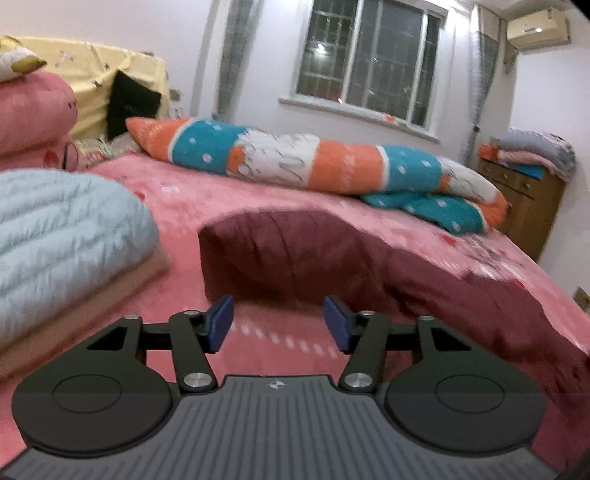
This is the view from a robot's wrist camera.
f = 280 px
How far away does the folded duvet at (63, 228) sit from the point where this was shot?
0.226 m

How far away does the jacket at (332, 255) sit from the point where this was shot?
0.277 m

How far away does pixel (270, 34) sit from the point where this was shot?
1.850 m

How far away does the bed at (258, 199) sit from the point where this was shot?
0.673 m

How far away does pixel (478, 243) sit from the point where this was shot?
0.673 m

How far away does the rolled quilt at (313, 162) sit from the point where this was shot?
0.799 m

